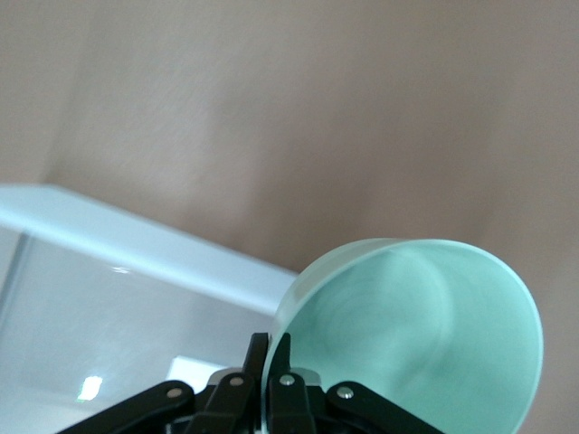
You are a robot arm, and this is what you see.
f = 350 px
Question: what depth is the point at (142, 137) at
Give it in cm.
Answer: 23.5

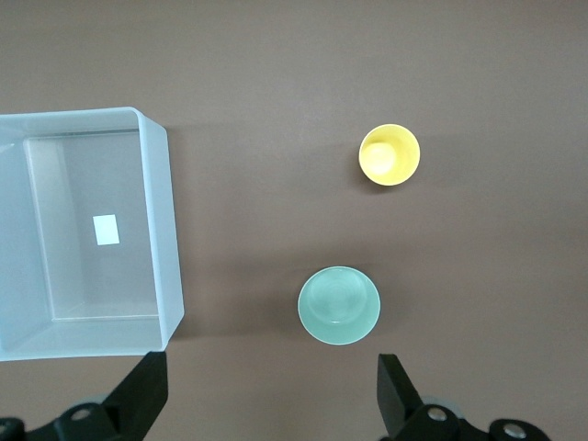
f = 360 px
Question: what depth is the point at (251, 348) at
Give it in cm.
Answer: 57.5

